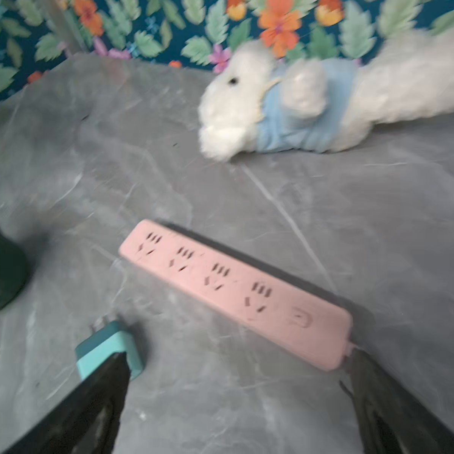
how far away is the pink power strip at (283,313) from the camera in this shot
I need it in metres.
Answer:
0.208 m
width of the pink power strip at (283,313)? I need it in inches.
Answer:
1.9 in
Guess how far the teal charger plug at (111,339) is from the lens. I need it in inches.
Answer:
8.6 in
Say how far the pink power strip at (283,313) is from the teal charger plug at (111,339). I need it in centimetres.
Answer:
14.8 cm
